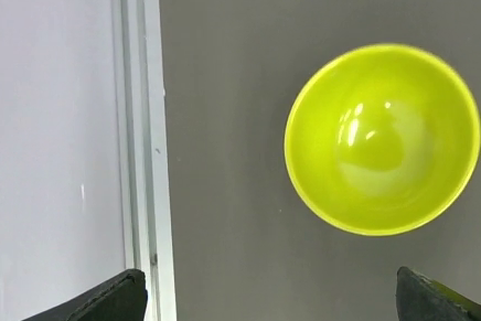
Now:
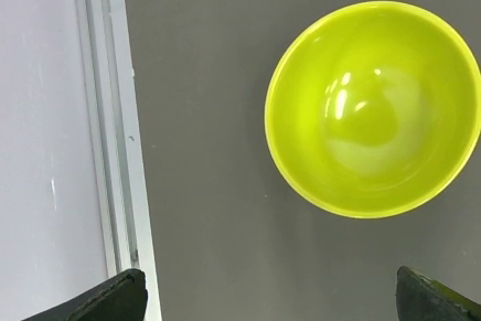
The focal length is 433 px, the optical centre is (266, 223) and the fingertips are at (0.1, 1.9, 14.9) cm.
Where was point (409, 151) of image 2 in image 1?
[413, 177]
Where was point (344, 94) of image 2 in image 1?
[356, 123]
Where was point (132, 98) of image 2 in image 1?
[162, 115]
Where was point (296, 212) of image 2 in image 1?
[308, 227]
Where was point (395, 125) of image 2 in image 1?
[401, 153]
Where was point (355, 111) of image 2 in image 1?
[366, 139]
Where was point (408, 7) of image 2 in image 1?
[415, 52]
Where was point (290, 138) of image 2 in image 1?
[306, 160]
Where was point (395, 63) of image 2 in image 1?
[402, 98]
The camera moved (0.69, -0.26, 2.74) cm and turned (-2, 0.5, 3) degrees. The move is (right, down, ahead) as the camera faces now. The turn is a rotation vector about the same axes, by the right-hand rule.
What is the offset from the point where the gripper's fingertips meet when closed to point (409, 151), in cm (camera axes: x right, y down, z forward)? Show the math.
In image 1: (413, 177)
Lens distortion: small
Corrected for the turn = (413, 177) rotated by (2, -0.5, -3) degrees = (406, 154)
Disparity in x = 406 - 409 = -3 px, too small to triangulate
Depth by eye ≈ 24.7 cm
Right of the camera = (x - centre x) · depth / focal length = (409 - 266) · 24.7 / 433 = 8.2 cm
Down from the camera = (y - centre y) · depth / focal length = (151 - 223) · 24.7 / 433 = -4.1 cm
From the fingertips = (right, down, depth) - fingertips = (8.2, -4.1, 24.7) - (0.1, 1.9, 14.9) = (8.1, -6.0, 9.8) cm
If I closed now, would that point be between the fingertips? no
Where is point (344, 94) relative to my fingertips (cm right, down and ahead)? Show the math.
In image 1: (356, 123)
Lens distortion: small
Corrected for the turn = (356, 123) rotated by (2, -0.5, -3) degrees = (347, 103)
Disparity in y = 103 - 94 = 9 px, too small to triangulate
Depth by eye ≈ 25.7 cm
Right of the camera = (x - centre x) · depth / focal length = (344 - 266) · 25.7 / 433 = 4.6 cm
Down from the camera = (y - centre y) · depth / focal length = (94 - 223) · 25.7 / 433 = -7.7 cm
From the fingertips = (right, down, depth) - fingertips = (4.6, -7.7, 25.7) - (0.1, 1.9, 14.9) = (4.5, -9.6, 10.8) cm
If I closed now, would that point be between the fingertips? no
